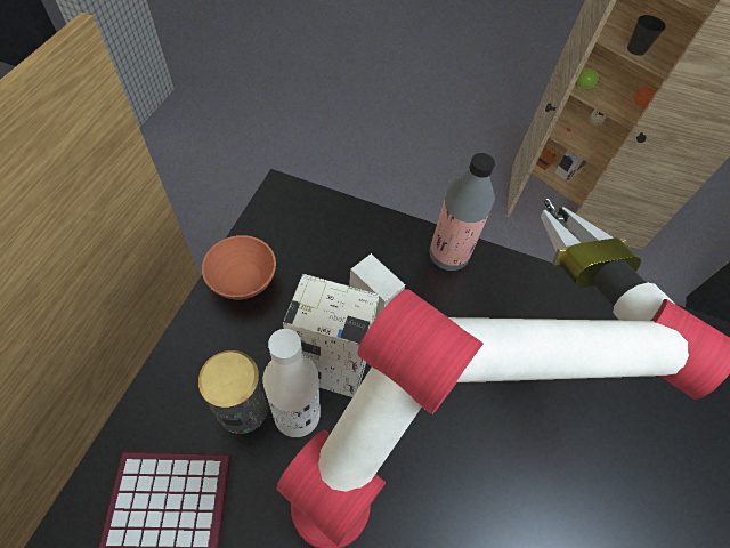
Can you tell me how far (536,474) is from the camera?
0.651 meters

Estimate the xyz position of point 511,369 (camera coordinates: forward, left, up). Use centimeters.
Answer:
(42.2, -12.1, -7.9)

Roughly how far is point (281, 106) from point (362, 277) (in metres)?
1.809

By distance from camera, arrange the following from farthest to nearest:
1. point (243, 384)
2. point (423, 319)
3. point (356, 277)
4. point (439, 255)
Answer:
1. point (439, 255)
2. point (356, 277)
3. point (243, 384)
4. point (423, 319)

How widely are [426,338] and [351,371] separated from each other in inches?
9.44

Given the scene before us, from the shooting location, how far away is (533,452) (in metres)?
0.665

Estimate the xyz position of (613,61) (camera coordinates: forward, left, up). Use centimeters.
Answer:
(192.6, -93.7, 80.4)

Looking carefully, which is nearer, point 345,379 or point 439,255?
point 345,379

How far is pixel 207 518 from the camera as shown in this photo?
0.586 m

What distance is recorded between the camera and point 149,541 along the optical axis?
570mm

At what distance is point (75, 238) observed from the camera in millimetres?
893

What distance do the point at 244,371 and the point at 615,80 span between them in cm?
187.4

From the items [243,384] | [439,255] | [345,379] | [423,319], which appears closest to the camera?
[423,319]

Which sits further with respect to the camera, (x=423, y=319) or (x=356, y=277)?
(x=356, y=277)

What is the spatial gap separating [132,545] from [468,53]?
2600 millimetres

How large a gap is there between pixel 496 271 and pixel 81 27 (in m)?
0.726

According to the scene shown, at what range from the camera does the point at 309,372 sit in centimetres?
53.4

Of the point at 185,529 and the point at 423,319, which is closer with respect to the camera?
the point at 423,319

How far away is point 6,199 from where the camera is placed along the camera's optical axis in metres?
0.730

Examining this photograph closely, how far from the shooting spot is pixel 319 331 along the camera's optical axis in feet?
1.772

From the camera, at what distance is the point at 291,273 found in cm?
78.3

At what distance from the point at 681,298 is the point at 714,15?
102.1 cm

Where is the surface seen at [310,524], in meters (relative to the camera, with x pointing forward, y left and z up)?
(0.573, 0.061, -0.282)
